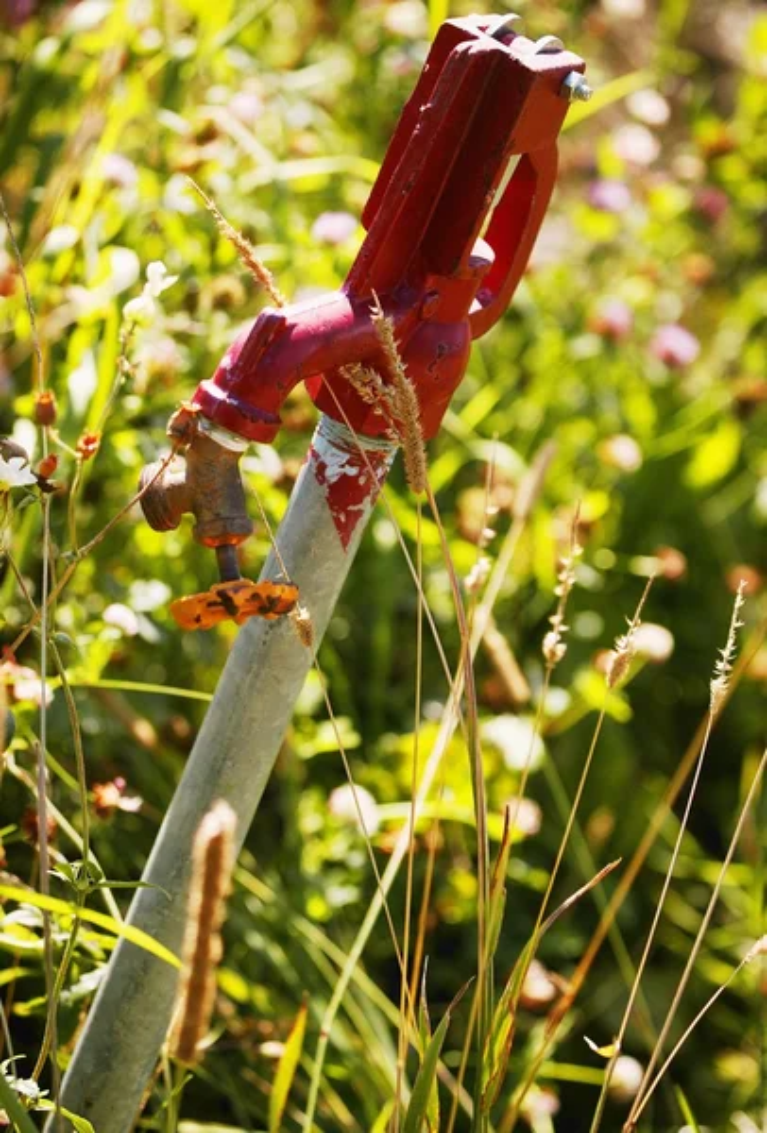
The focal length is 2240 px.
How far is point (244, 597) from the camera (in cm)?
88.9
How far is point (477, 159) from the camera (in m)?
0.915
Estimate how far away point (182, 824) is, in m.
0.977
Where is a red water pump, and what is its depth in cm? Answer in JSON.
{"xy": [403, 265], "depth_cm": 93.0}
